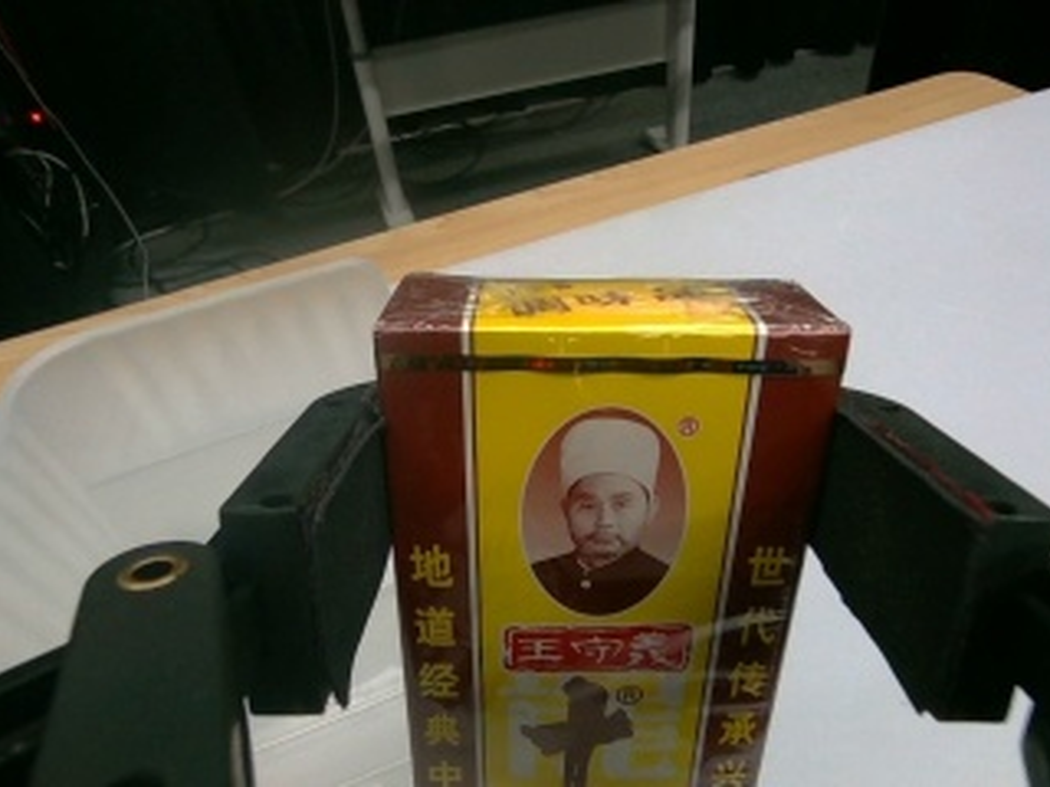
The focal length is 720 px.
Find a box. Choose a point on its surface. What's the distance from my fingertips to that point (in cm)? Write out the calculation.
Where the fingertips would meet: at (592, 441), depth ≈ 11.4 cm
Box: at (611, 404), depth ≈ 8.6 cm
Ahead = object depth - fingertip depth = 8.6 - 11.4 = -2.8 cm
Right of the fingertips ≈ 0.0 cm
Down from the fingertips ≈ -0.6 cm
Distance = √(ahead² + right² + down²) = √((-2.8)² + 0.0² + (-0.6)²) = 2.9 cm
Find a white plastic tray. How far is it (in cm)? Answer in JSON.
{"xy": [146, 408], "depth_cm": 26.0}
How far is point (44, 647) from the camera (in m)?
0.188
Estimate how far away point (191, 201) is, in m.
1.471
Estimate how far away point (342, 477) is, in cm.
7.4
